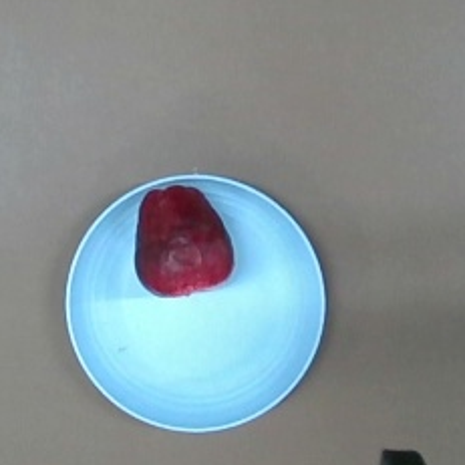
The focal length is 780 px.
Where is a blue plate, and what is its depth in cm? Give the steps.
Location: (212, 359)
Endpoints: (67, 303), (325, 303)
Span in pixels = 325 - 67 = 258 px
True span ≈ 19.9 cm
Depth = focal length · true span / span in pixels = 780 · 19.9 / 258 = 60.2 cm
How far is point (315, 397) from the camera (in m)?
0.626
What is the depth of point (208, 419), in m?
0.611
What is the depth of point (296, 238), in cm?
60.2
